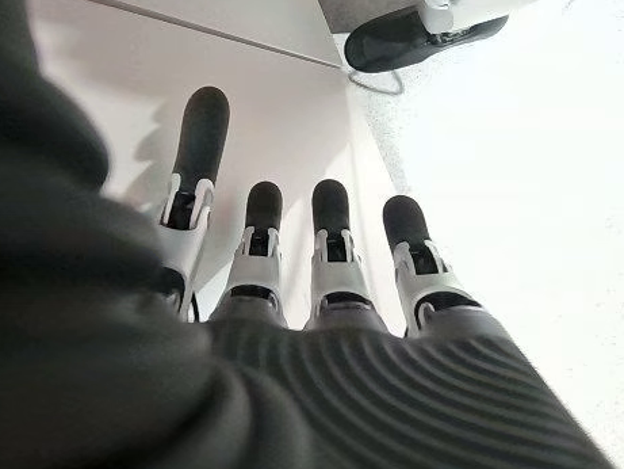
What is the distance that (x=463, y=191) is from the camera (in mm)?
543

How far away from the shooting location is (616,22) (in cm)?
44.6

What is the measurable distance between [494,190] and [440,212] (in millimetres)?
69

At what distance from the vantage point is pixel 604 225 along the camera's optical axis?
517mm

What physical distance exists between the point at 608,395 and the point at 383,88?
0.49m

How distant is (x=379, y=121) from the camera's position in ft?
1.75

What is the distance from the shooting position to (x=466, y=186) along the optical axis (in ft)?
1.77

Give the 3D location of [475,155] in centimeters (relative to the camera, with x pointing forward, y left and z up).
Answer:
(52.6, -20.4, 10.1)

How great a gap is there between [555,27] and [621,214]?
0.751 ft

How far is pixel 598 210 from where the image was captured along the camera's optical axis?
513 millimetres

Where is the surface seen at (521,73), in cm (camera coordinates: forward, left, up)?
(48.5, -24.2, 18.8)

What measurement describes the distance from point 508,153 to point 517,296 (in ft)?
0.62

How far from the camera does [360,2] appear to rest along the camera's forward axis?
1.645 feet

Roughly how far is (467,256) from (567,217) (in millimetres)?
122

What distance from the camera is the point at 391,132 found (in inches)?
21.11

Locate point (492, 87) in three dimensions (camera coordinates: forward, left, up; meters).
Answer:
(0.497, -0.214, 0.177)

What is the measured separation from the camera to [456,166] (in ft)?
1.76

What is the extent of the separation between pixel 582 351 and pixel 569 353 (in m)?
0.01
